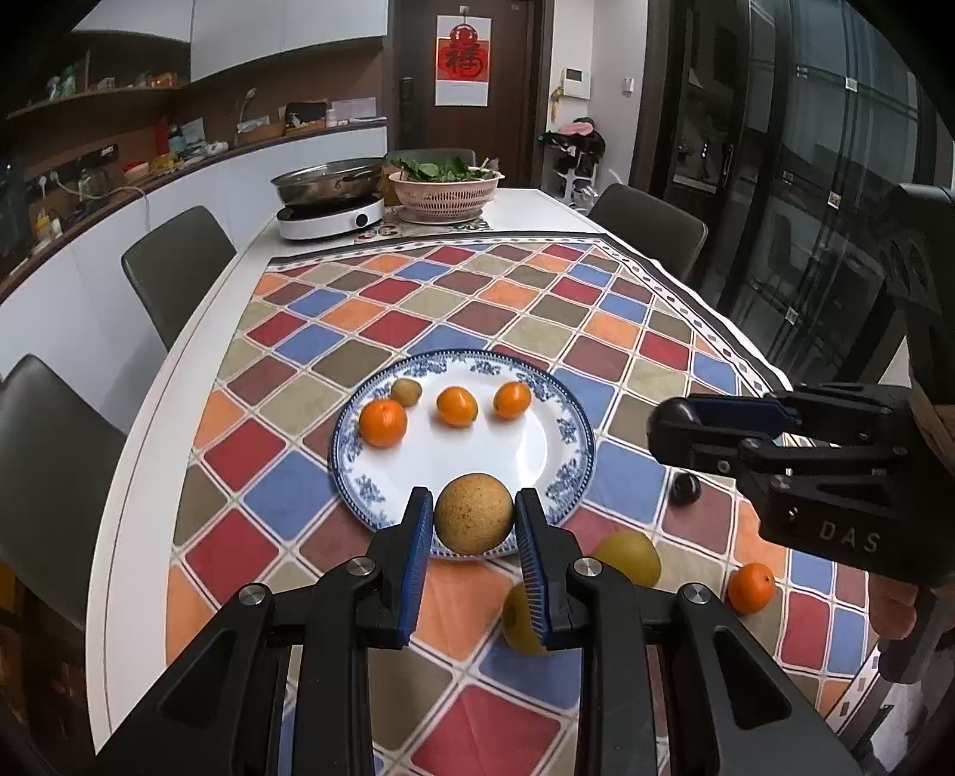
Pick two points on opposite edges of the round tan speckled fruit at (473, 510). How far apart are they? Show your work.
Real size ~ 2.8 cm
Edge pixels: (473, 473), (473, 556)
Size in the image = 556 - 473 = 83 px
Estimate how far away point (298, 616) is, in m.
0.066
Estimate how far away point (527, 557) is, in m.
0.092
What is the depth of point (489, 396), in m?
0.343
